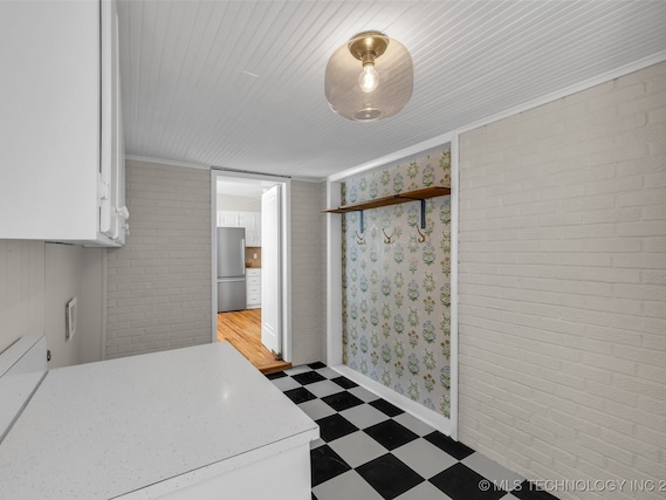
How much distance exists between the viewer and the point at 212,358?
143cm

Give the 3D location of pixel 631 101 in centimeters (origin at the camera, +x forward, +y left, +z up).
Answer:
(154, -137, 68)

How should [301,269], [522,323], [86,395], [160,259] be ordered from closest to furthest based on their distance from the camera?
[86,395] → [522,323] → [160,259] → [301,269]

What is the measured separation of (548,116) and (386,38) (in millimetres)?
1158

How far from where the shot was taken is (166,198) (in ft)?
9.63

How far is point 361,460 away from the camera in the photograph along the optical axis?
2.09 m

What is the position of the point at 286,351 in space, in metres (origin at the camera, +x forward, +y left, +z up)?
(3.65, 0.55, -1.18)

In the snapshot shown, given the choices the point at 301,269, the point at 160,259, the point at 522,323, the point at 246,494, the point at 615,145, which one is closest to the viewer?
the point at 246,494

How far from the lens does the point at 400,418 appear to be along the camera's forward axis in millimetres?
2611

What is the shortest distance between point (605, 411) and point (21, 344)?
97.9 inches

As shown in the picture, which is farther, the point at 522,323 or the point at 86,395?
the point at 522,323

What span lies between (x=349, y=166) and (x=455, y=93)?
1.60 m

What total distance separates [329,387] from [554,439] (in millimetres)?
1883

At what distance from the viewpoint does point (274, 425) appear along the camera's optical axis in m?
0.90

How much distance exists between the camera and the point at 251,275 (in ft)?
21.9

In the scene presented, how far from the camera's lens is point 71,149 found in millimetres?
575

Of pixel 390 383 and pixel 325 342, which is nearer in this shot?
pixel 390 383

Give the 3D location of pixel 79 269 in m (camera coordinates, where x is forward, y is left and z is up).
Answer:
(2.44, 2.04, -0.16)

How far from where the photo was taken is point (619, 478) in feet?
5.20

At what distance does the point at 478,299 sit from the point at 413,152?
1243mm

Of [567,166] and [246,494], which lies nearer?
[246,494]

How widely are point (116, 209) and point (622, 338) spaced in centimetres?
222

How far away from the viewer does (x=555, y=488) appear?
1795 mm
